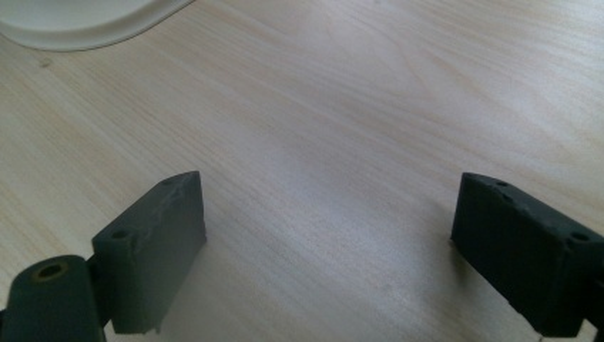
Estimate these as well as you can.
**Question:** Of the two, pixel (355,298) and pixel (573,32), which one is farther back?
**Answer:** pixel (573,32)

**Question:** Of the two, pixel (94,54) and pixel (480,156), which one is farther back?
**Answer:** pixel (94,54)

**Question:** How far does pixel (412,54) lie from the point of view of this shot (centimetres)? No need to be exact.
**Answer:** 15 cm

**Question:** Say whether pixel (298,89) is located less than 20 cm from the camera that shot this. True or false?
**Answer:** true

